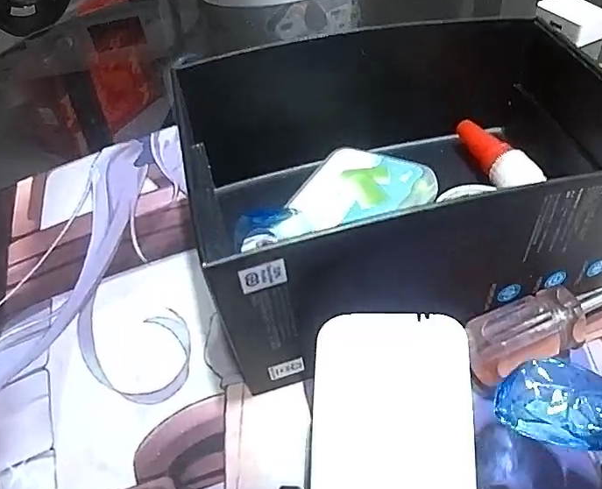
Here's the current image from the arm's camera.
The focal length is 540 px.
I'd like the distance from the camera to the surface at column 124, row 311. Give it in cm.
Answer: 22.6 cm
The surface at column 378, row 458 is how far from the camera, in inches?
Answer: 4.6 in
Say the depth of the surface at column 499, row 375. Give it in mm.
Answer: 173 mm
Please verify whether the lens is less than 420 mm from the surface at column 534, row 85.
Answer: yes
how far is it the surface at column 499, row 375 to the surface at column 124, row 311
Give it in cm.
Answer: 15.6 cm
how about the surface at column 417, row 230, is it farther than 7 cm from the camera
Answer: yes
